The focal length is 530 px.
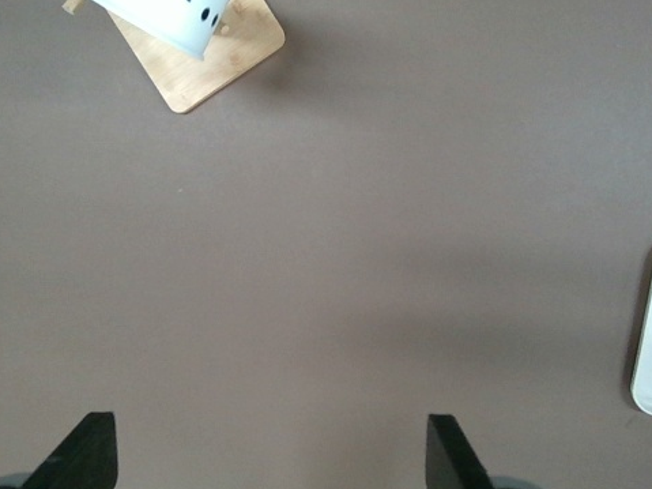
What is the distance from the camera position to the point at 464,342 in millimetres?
657

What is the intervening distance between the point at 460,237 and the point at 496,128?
0.13 meters

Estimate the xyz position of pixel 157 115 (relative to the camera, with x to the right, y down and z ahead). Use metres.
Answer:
(-0.204, -0.156, 0.628)

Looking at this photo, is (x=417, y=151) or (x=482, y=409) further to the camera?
(x=482, y=409)

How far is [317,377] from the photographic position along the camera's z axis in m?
0.67

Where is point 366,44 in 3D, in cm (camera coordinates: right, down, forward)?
(4.7, -23.2, 61.2)

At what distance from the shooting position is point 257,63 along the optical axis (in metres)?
0.62

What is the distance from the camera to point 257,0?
598 mm

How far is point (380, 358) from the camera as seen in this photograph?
66.3 centimetres

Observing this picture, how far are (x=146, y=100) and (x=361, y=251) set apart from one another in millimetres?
318

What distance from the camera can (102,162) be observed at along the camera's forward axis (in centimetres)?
63.7

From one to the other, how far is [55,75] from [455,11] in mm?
481

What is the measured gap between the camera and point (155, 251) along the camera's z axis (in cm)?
65.1

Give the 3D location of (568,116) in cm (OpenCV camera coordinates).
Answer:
(28.0, -14.8, 61.8)

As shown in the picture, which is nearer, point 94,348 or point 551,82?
point 551,82

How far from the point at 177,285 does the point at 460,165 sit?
37.5cm

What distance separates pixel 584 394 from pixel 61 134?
721 mm

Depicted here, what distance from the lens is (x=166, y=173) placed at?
63.7 cm

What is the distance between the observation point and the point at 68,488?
11.9cm

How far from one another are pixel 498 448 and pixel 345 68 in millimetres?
507

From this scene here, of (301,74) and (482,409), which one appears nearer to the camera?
(301,74)
